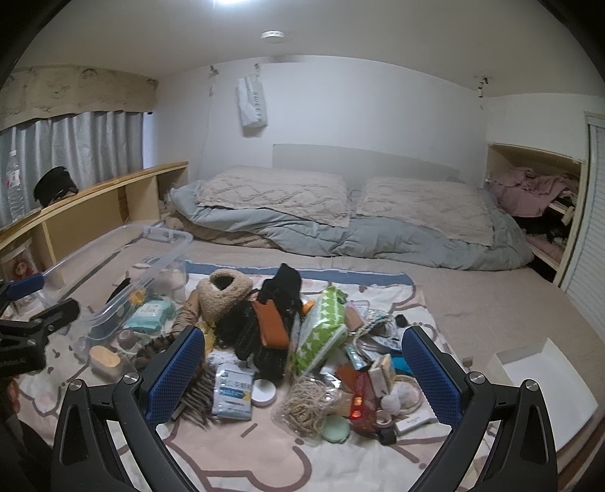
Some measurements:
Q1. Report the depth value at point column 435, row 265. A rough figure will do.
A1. roughly 84cm

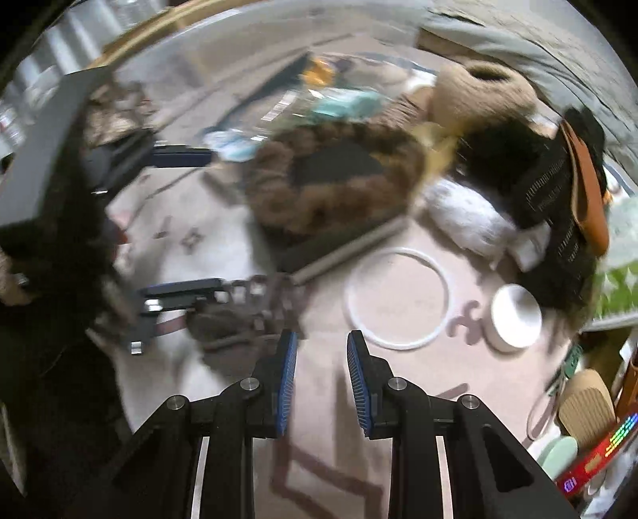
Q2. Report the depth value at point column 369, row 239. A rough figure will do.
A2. roughly 19cm

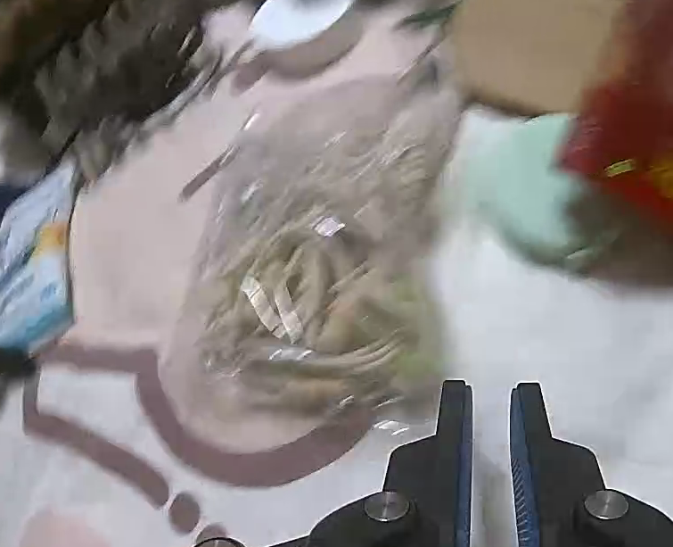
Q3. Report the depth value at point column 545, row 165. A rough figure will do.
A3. roughly 16cm

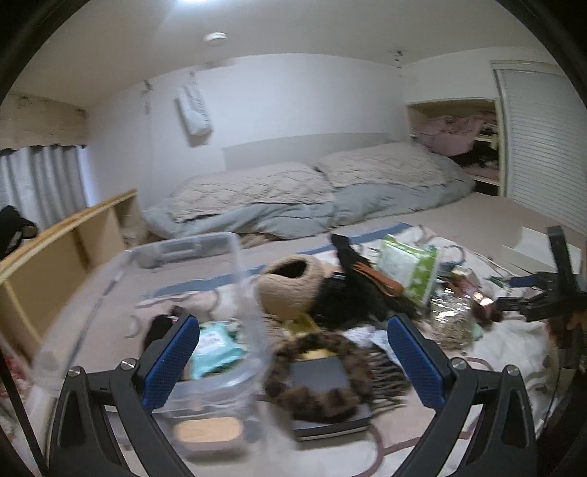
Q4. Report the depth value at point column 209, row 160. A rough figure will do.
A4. roughly 114cm

